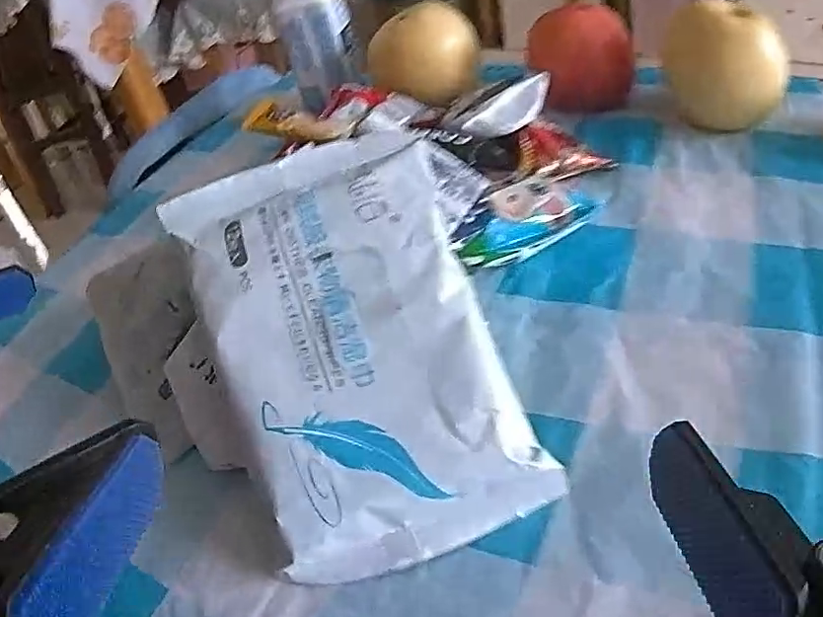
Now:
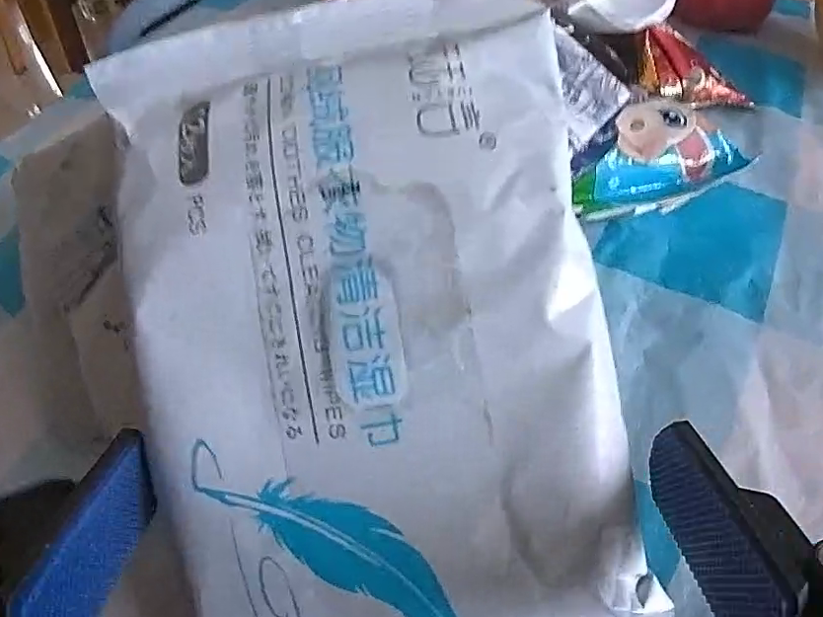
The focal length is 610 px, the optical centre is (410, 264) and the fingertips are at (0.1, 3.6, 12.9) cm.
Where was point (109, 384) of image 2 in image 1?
[197, 402]
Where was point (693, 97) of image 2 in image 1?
[564, 170]
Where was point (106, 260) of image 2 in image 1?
[174, 333]
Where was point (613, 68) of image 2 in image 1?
[491, 163]
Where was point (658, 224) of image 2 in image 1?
[541, 262]
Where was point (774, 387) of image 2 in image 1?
[630, 346]
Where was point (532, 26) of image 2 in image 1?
[413, 149]
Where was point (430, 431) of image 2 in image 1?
[389, 373]
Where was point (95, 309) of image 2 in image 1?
[180, 358]
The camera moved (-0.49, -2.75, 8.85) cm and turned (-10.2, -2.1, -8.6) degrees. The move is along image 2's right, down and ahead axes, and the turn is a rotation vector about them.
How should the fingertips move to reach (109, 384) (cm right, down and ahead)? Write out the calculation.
Match in image 1: (197, 402)
Lens distortion: significant, but it mostly cancels in the depth
Corrected for the turn = (197, 402) rotated by (10.2, 2.1, 8.6) degrees = (216, 260)
Shift in y = 260 − 384 = -124 px
Pixels from centre = 260 − 264 = -4 px
Depth = (focal length × move down − pixels from centre × move ahead) ÷ shift = (610 × (-2.75) − (-4) × 8.85) ÷ (-124) = (-1677.5 − (-35.4)) ÷ (-124) = -1642.1 ÷ (-124) = 13.2 cm
Right of the camera ≈ -7.3 cm
Down from the camera ≈ 2.9 cm
From the fingertips = (right, down, depth) − fingertips = (-7.3, 2.9, 13.2) − (0.1, 3.6, 12.9) = (-7.4, -0.7, 0.3) cm
Would closing now pinch that exact spot? no
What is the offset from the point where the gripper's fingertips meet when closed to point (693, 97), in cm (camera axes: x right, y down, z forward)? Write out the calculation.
Match in image 1: (564, 170)
Lens distortion: too large to triangulate
Depth by eye ≈ 21.0 cm
Right of the camera ≈ 10.8 cm
Down from the camera ≈ -6.4 cm
From the fingertips = (right, down, depth) − fingertips = (10.8, -6.4, 21.0) − (0.1, 3.6, 12.9) = (10.7, -10.0, 8.1) cm
Would closing now pinch that exact spot? no
